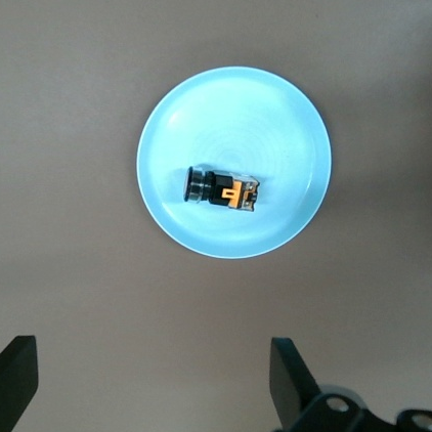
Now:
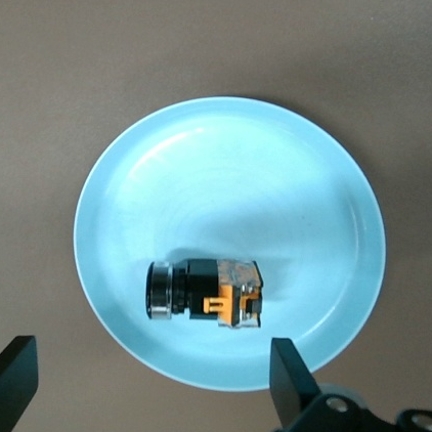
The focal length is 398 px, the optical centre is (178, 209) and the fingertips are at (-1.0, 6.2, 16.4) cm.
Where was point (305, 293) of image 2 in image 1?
[280, 199]
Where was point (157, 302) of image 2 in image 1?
[193, 190]
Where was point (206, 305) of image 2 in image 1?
[224, 193]
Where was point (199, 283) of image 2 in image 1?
[221, 179]
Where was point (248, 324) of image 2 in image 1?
[246, 208]
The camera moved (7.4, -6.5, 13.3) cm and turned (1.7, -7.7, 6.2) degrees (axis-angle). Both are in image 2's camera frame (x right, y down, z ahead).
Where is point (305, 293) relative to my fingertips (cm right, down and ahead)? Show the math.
In image 1: (280, 199)
Lens distortion: small
Corrected for the turn = (280, 199) rotated by (-1.7, 7.7, -6.2) degrees = (338, 196)
Shift in y = 196 - 293 = -97 px
Pixels from centre = 196 - 209 = -13 px
Depth = (focal length * move down - pixels from centre * move ahead) / shift = (398 * (-6.5) - (-13) * 13.3) / (-97) = (-2587 - (-172.9)) / (-97) = -2414.1 / (-97) = 24.9 cm
Right of the camera = (x - centre x) * depth / focal length = (305 - 178) * 24.9 / 398 = 7.9 cm
Down from the camera = (y - centre y) * depth / focal length = (293 - 209) * 24.9 / 398 = 5.3 cm
From the fingertips = (right, down, depth) - fingertips = (7.9, 5.3, 24.9) - (-1.0, 6.2, 16.4) = (8.9, -0.9, 8.5) cm
Between the fingers? no
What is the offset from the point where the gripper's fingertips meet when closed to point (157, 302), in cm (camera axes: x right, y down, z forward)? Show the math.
In image 1: (193, 190)
Lens distortion: small
Corrected for the turn = (193, 190) rotated by (-1.7, 7.7, -6.2) degrees = (245, 197)
Shift in y = 197 - 302 = -105 px
Pixels from centre = 197 - 209 = -12 px
Depth = (focal length * move down - pixels from centre * move ahead) / shift = (398 * (-6.5) - (-12) * 13.3) / (-105) = (-2587 - (-159.6)) / (-105) = -2427.4 / (-105) = 23.1 cm
Right of the camera = (x - centre x) * depth / focal length = (157 - 178) * 23.1 / 398 = -1.2 cm
Down from the camera = (y - centre y) * depth / focal length = (302 - 209) * 23.1 / 398 = 5.4 cm
From the fingertips = (right, down, depth) - fingertips = (-1.2, 5.4, 23.1) - (-1.0, 6.2, 16.4) = (-0.2, -0.8, 6.7) cm
Between the fingers? no
